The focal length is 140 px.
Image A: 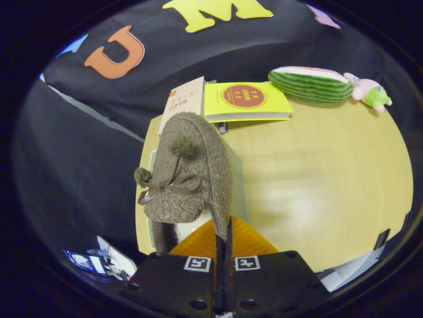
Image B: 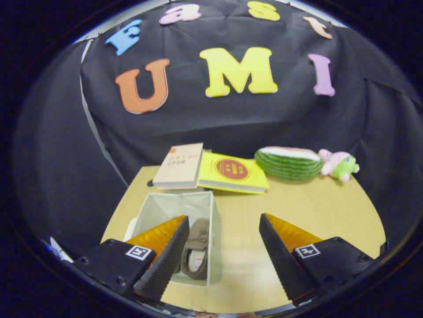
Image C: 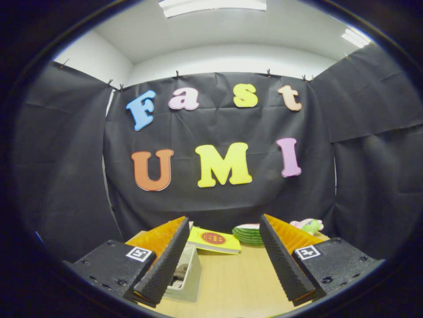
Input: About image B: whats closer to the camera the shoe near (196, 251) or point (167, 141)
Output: The shoe near (196, 251).
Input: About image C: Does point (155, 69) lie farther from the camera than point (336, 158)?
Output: Yes
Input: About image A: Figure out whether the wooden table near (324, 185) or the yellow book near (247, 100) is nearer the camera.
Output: The nearer one is the wooden table.
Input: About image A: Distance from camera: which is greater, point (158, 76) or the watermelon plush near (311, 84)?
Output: Point (158, 76) is further.
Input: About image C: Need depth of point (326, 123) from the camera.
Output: The depth is 89 centimeters.
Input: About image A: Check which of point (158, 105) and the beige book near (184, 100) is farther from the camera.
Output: Probably point (158, 105).
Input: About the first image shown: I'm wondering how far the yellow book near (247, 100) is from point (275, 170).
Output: Roughly 25 centimeters in a straight line.
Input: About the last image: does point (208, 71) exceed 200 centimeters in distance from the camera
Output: No
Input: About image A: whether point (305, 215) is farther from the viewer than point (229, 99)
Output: No
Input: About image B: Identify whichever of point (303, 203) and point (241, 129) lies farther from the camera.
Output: Point (241, 129) is deeper.
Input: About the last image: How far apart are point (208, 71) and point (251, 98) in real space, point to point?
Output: Best guess: 51 centimeters.
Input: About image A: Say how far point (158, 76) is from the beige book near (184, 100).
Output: 26 centimeters or so.
